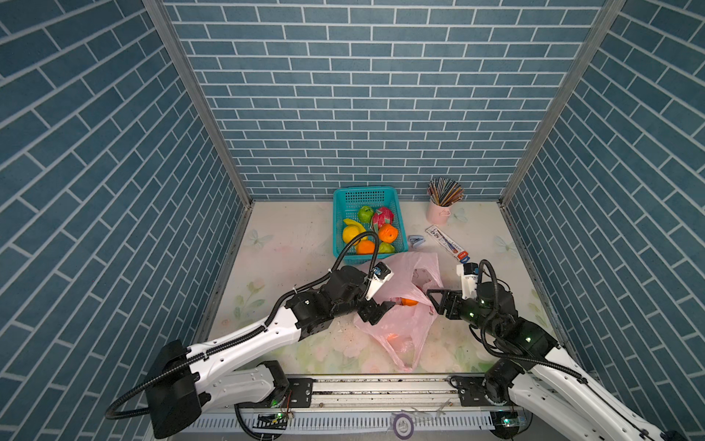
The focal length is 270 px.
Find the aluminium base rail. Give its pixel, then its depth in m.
(354, 396), 0.759 m
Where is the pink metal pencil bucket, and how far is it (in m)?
(437, 215), 1.101 m
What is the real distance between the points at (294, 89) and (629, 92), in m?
0.93
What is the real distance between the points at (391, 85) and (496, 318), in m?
0.74
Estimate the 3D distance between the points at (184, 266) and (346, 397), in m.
0.62
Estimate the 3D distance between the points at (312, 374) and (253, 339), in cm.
40.0
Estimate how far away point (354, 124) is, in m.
0.98
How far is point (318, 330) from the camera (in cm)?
55.7
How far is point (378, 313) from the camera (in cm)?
66.1
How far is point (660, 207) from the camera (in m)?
0.61
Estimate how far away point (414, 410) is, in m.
0.73
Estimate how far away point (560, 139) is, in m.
0.93
